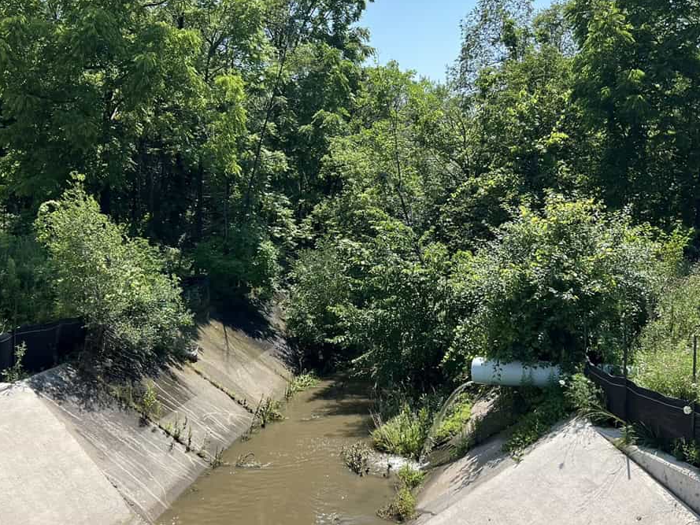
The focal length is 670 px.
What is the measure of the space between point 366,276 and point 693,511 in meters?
11.4

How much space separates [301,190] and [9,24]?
1526cm

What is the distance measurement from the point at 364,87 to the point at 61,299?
70.1ft

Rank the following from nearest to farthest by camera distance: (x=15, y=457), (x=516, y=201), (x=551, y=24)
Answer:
(x=15, y=457) < (x=516, y=201) < (x=551, y=24)

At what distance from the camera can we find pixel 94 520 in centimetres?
962

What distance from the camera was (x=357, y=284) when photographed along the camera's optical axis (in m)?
17.9

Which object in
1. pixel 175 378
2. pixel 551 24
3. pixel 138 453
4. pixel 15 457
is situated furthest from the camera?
pixel 551 24

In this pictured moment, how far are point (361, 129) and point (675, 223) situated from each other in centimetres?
1252

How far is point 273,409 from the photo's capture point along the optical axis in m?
16.3

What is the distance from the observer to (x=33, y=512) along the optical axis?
915 centimetres

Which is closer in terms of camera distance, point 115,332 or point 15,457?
point 15,457

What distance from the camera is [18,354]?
442 inches

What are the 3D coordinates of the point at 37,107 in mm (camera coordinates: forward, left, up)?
(16502, 7461, 3719)

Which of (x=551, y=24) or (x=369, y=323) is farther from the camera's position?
(x=551, y=24)

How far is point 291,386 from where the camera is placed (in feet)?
63.0

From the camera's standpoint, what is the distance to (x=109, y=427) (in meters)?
11.6

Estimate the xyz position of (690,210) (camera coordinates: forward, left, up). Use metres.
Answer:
(19.90, -10.32, 1.58)

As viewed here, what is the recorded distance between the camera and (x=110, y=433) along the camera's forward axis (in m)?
11.5

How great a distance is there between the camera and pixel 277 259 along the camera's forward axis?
23.5 m

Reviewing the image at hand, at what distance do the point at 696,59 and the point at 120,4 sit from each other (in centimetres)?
1574

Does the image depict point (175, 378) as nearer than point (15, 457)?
No

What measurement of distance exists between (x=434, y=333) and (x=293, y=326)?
7.22 meters

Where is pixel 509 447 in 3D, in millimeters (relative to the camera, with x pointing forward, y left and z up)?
(10371, -2465, -2861)
